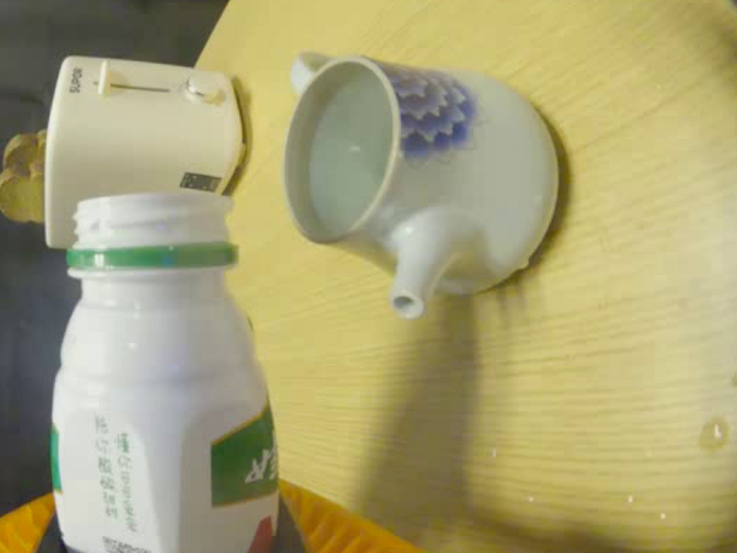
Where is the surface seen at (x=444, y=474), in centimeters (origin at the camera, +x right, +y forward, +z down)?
(4.0, 17.5, 8.9)

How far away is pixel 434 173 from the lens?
0.118 meters

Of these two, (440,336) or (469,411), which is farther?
(440,336)

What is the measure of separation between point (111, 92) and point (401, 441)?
357 millimetres

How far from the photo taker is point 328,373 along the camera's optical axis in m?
0.262

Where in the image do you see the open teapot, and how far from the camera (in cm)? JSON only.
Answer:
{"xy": [418, 173], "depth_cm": 11.7}

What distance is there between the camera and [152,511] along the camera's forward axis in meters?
0.075

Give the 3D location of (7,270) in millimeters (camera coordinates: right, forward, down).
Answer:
(-403, 402, -13)

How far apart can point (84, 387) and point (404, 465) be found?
0.158 m

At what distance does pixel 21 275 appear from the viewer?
0.413 meters

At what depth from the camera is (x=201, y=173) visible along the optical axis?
36.2cm

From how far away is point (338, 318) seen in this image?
262mm

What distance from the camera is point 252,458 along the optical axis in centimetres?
9.2

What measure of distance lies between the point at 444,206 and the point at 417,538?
6.08 inches

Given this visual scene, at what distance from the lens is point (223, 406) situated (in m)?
0.086

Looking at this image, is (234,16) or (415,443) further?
(234,16)

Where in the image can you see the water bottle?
[163,441]

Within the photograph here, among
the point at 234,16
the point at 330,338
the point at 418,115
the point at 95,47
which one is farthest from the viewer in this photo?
the point at 95,47

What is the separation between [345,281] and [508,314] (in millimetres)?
115
